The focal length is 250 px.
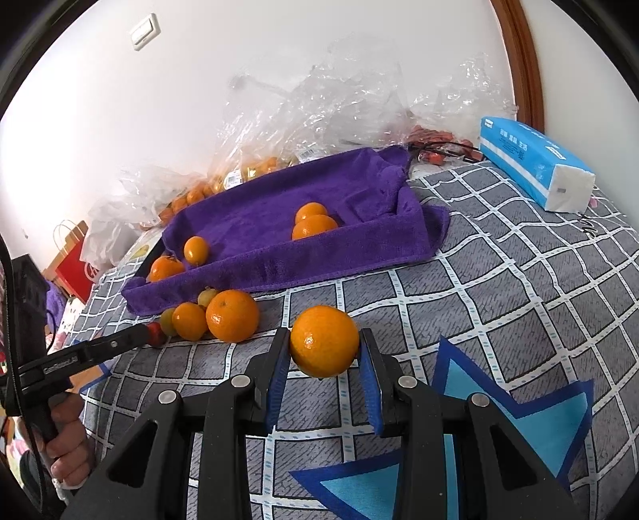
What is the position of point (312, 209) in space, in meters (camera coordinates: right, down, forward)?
(-0.012, -0.060, 0.228)

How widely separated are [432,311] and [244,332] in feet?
0.416

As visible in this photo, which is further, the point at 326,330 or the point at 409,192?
the point at 409,192

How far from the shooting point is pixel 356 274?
0.191m

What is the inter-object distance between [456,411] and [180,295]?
23.6 centimetres

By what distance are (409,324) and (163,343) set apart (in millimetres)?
216

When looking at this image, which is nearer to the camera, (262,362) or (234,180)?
(262,362)

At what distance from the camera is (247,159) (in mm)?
419

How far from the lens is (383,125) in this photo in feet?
1.018

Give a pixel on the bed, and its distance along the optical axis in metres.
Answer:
[519, 288], 0.120 metres

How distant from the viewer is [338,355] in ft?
0.328

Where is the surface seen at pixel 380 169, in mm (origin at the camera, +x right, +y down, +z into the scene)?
(61, -113, 248)

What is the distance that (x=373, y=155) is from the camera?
283mm

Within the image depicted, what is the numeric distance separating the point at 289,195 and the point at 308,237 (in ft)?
0.584

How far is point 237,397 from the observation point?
67 mm

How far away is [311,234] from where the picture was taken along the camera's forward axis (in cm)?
18.8

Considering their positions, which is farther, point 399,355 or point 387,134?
point 387,134

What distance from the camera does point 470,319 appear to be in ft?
0.418
